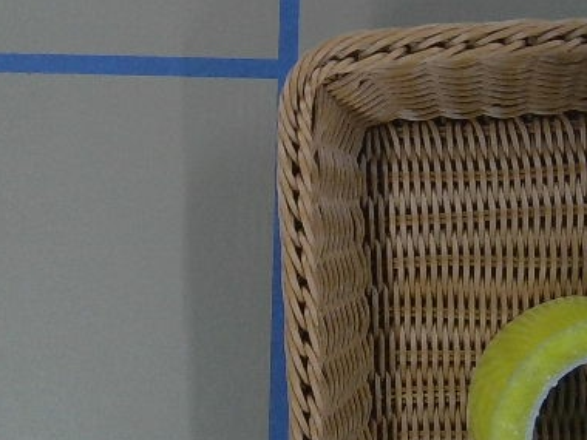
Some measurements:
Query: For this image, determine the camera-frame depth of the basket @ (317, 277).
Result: 30 cm
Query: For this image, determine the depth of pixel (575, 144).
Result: 34 cm
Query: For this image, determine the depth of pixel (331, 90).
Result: 31 cm
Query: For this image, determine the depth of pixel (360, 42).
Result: 29 cm
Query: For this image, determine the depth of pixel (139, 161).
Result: 37 cm
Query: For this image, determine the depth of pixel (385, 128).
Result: 35 cm
